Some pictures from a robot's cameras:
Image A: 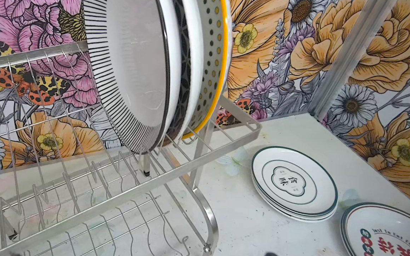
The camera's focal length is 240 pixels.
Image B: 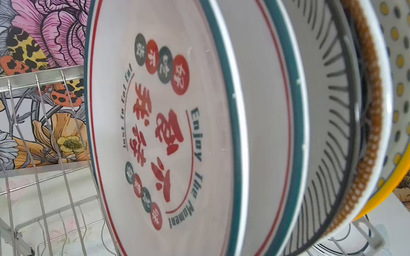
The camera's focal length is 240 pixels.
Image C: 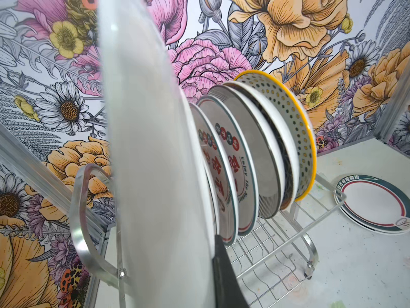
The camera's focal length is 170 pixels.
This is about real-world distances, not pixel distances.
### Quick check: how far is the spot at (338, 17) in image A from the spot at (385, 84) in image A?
approx. 20.8 cm

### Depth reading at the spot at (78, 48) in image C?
approx. 36.6 cm

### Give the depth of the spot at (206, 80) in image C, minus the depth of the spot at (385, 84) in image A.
-30.8 cm

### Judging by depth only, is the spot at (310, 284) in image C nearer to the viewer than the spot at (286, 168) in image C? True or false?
false

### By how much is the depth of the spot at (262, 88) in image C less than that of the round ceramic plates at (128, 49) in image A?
6.4 cm

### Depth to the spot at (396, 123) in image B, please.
approx. 12.5 cm

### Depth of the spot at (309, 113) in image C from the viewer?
approx. 60.0 cm

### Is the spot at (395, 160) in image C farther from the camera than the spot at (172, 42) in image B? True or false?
true

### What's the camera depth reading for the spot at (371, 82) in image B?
approx. 10.5 cm

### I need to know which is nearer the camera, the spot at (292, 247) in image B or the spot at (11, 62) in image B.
the spot at (292, 247) in image B

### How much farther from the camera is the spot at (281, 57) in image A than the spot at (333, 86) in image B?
62.2 cm

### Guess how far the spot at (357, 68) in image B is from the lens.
approx. 9.8 cm

